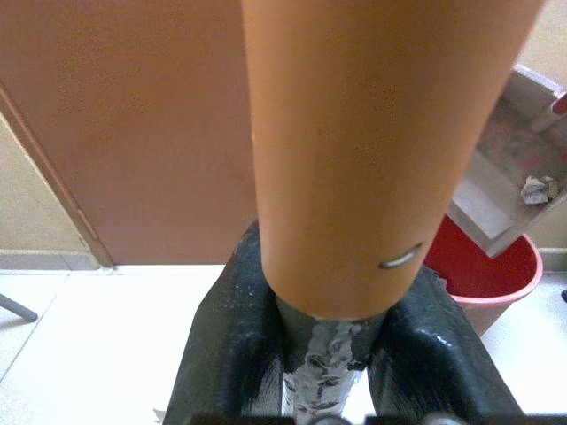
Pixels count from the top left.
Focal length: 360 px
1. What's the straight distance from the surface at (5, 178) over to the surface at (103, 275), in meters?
0.350 m
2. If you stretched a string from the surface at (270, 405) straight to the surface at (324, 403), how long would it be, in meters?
0.025 m
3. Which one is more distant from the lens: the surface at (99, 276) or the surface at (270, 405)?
The surface at (99, 276)
